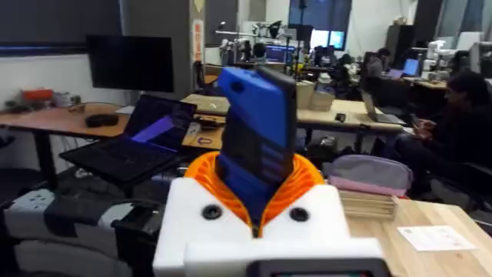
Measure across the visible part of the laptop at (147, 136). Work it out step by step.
True size ≈ 41.0 cm
Endpoints: (95, 174), (191, 105)
Size in the image = √((191 − 95)² + (174 − 105)²) = 118 px
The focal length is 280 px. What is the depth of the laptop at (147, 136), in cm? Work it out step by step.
Distance from the camera = focal length × true size ÷ size in the image = 280 × 41.0 ÷ 118 = 97.3 cm
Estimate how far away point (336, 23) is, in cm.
579.2
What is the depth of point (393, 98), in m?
3.859
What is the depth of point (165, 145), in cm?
106.0
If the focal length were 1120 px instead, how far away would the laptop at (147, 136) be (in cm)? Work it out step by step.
Distance from the camera = focal length × true size ÷ size in the image = 1120 × 41.0 ÷ 118 = 389.2 cm
